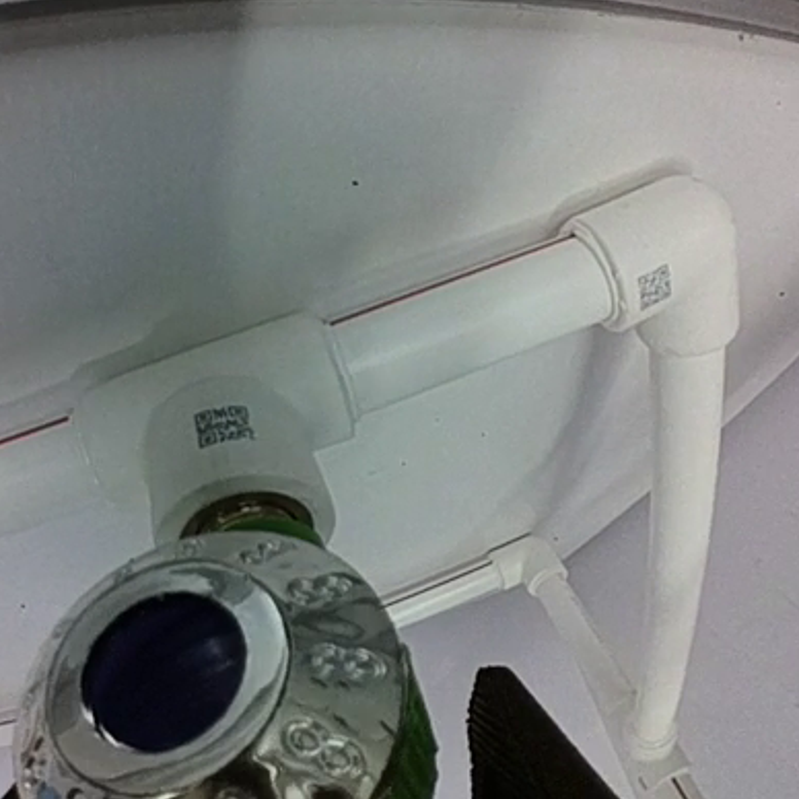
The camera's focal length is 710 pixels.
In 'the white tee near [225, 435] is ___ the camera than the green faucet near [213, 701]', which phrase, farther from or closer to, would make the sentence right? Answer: farther from
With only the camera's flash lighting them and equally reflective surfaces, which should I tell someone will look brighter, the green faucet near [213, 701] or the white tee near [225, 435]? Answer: the green faucet
